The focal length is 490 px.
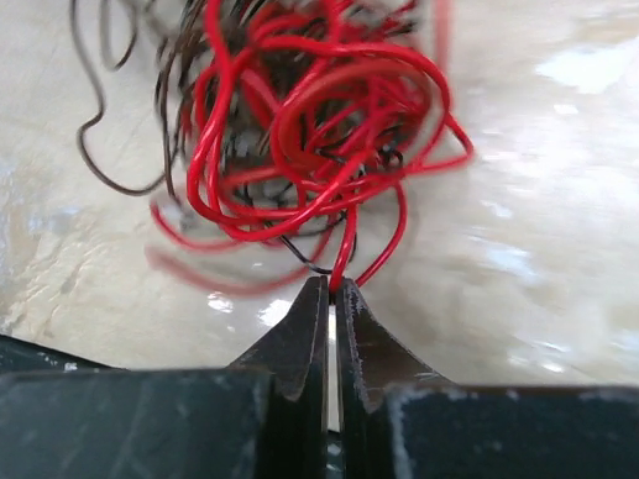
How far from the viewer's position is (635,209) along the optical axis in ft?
0.497

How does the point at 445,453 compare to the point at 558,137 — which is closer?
the point at 445,453

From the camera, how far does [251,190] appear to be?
7.41 inches

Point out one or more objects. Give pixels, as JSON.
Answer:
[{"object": "red cable", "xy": [347, 243]}]

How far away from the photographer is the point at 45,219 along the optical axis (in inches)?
8.65

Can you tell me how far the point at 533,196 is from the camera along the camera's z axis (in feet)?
0.527

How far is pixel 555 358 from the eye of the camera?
0.516 feet

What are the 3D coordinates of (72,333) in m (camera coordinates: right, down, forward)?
(-0.107, 0.041, 0.213)

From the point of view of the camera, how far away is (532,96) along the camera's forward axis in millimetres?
162

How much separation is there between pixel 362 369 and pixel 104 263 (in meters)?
0.164

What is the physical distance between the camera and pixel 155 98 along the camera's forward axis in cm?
20.5

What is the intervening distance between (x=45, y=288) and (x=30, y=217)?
33 millimetres

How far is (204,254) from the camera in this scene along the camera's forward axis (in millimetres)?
196

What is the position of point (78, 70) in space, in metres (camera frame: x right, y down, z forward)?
(-0.107, -0.075, 0.217)

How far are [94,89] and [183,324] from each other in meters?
0.110

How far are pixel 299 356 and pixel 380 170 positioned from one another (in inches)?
3.46

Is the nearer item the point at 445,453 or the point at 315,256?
the point at 445,453

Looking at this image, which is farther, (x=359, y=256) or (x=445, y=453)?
(x=359, y=256)
